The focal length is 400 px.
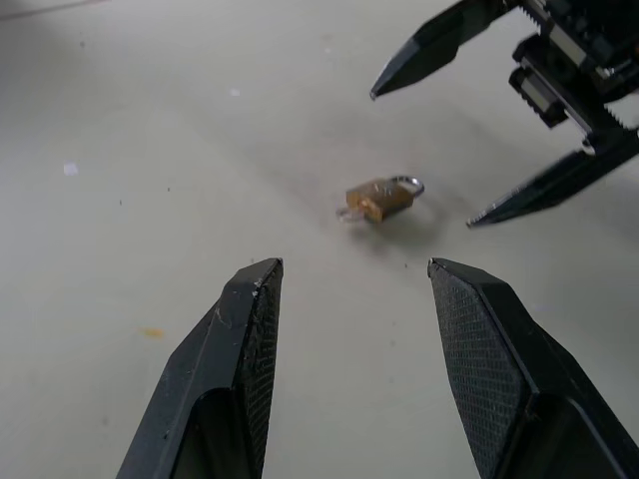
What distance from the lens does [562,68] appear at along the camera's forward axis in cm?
17.3

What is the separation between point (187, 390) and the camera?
0.198 feet

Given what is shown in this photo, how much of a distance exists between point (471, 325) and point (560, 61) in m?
0.159

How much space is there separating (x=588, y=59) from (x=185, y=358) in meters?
0.189

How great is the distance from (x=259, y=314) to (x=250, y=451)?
0.023m

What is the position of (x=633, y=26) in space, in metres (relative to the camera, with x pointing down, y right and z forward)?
(-0.083, 0.121, 0.149)

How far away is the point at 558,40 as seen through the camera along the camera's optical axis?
168 mm

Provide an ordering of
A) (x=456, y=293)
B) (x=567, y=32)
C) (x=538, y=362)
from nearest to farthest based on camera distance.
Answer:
(x=538, y=362), (x=456, y=293), (x=567, y=32)

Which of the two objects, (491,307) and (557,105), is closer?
(491,307)

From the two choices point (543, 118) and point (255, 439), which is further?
point (543, 118)

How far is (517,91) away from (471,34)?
0.037m

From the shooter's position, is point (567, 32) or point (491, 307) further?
point (567, 32)

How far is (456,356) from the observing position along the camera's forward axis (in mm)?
84

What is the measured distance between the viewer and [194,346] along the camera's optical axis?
6.9 centimetres

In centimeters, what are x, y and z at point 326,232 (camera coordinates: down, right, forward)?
(-0.4, 0.4, 17.7)

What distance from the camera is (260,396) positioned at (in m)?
0.072

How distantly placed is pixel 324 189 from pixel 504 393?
0.141 meters

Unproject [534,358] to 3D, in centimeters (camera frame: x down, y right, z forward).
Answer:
(1.9, 3.4, 6.2)

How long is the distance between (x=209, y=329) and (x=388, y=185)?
0.465ft

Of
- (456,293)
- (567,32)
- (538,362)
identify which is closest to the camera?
(538,362)

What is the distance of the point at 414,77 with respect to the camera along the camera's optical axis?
7.60 inches

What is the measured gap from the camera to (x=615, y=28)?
151mm

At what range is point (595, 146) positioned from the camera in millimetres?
155
